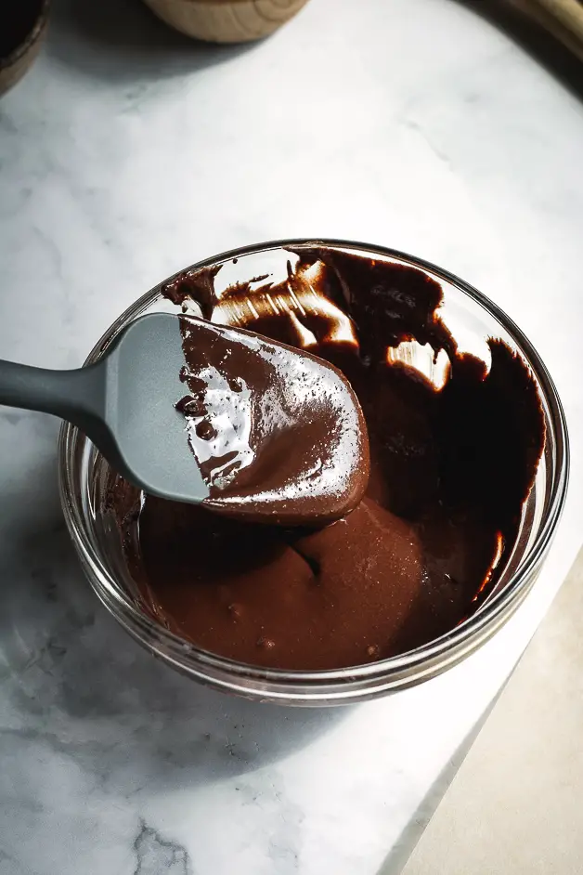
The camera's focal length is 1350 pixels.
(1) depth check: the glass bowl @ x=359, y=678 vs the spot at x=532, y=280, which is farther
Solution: The spot at x=532, y=280, by depth.
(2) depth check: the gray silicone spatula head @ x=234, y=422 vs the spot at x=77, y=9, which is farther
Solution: The spot at x=77, y=9, by depth.
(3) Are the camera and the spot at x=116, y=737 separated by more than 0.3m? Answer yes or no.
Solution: yes
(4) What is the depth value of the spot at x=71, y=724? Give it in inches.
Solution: Close to 18.4in.
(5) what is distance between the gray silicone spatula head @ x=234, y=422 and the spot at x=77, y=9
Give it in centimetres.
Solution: The distance is about 25.4cm.
